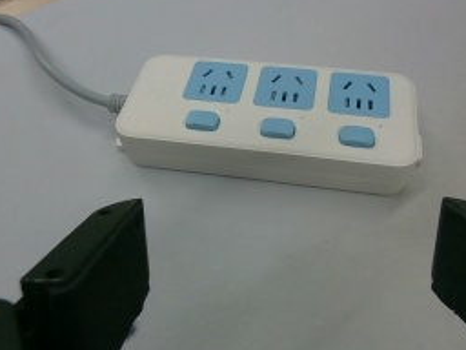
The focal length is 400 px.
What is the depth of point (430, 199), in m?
0.222
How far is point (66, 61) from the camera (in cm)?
29.9
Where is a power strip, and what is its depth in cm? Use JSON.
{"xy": [304, 124], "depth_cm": 21.5}
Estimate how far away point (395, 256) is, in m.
0.203
